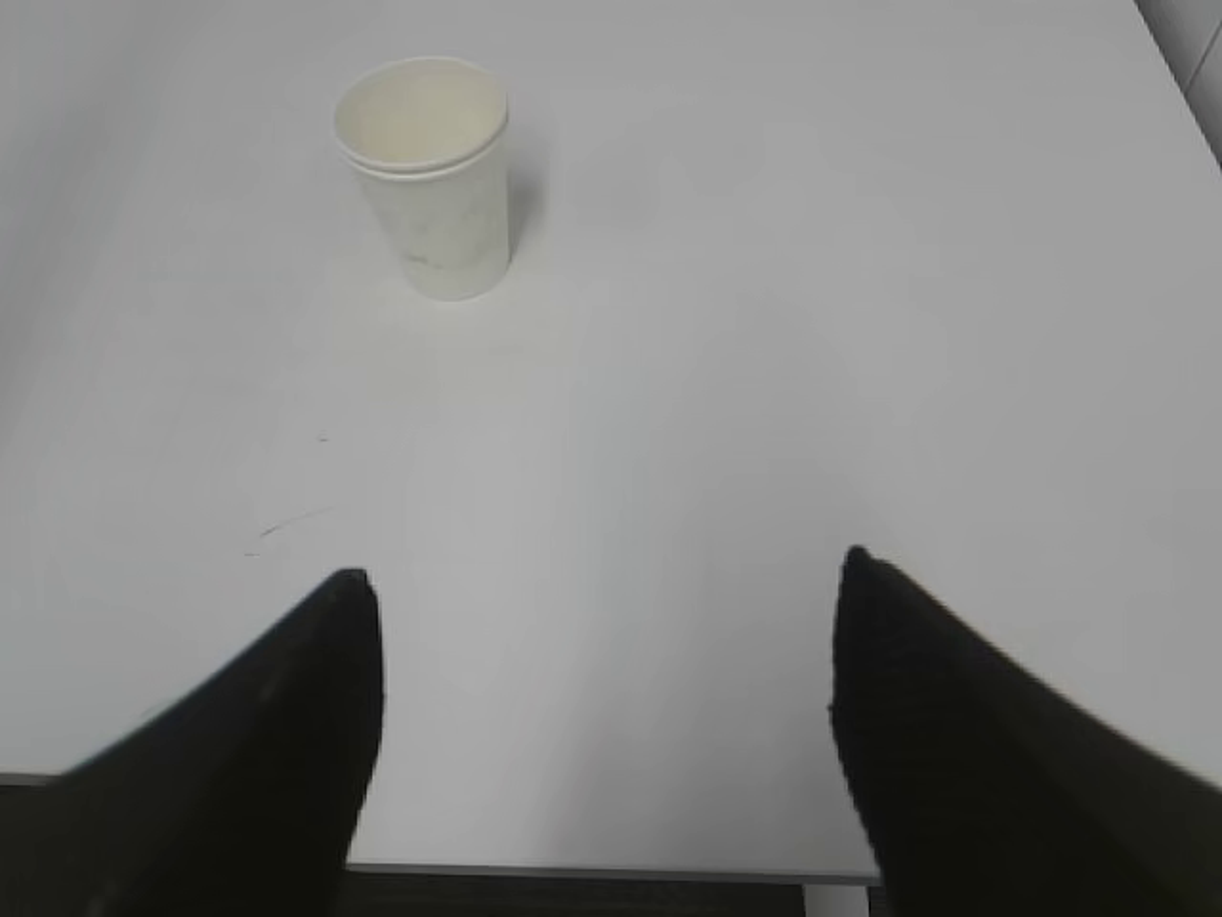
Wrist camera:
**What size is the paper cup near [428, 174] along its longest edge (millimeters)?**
101

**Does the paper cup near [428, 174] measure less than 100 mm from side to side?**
Yes.

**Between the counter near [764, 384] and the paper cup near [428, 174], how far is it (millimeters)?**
164

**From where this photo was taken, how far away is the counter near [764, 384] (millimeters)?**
402

